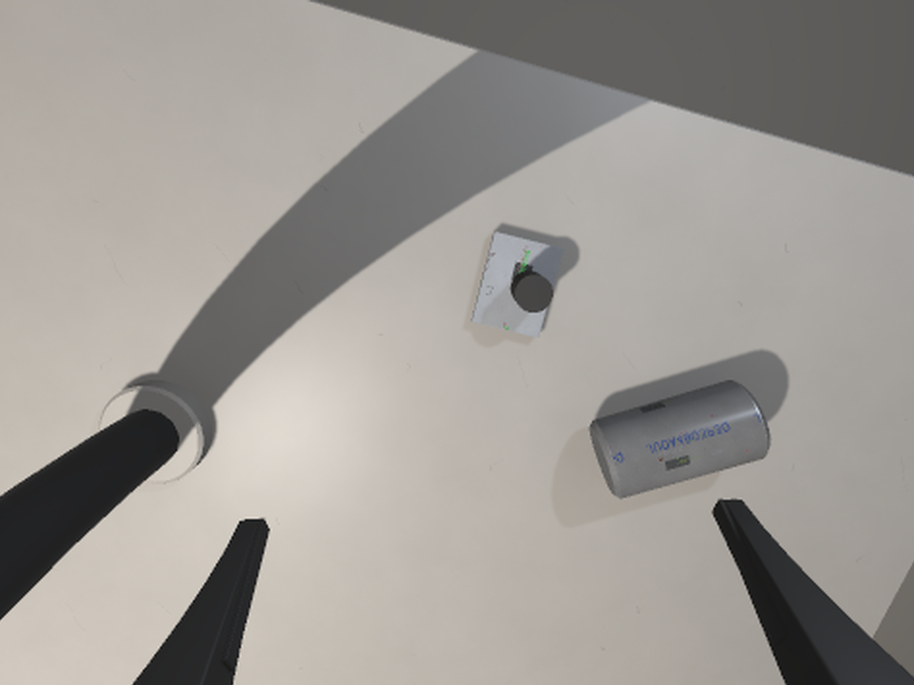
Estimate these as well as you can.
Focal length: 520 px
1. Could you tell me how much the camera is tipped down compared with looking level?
around 77°
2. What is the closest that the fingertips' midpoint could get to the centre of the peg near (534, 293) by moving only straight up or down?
around 1.9 inches
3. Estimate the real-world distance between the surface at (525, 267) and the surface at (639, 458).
around 6.8 inches
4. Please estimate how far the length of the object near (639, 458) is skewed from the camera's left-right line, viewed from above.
around 18°
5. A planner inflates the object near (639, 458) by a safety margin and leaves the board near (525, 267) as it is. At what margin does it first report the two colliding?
around 3.2 inches
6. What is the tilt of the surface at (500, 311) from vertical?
around 90°
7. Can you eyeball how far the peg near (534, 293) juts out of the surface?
around 1.4 inches
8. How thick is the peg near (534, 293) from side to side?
around 1.1 inches
